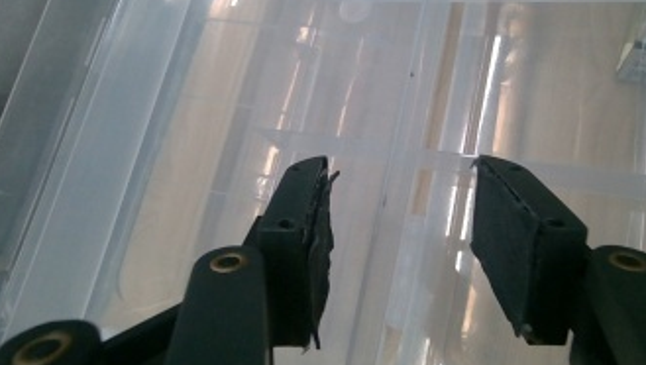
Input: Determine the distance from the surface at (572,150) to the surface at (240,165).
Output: Between the surface at (572,150) and the surface at (240,165), the distance is 255 millimetres.
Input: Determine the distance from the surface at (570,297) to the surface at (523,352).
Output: Between the surface at (570,297) and the surface at (523,352), the distance is 211 millimetres.
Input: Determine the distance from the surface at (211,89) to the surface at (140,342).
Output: Between the surface at (211,89) and the surface at (140,342), the distance is 364 millimetres.
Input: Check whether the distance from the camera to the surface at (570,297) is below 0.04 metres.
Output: No
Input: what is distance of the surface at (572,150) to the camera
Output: The camera is separated from the surface at (572,150) by 263 millimetres.
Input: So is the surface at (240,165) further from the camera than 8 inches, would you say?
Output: Yes
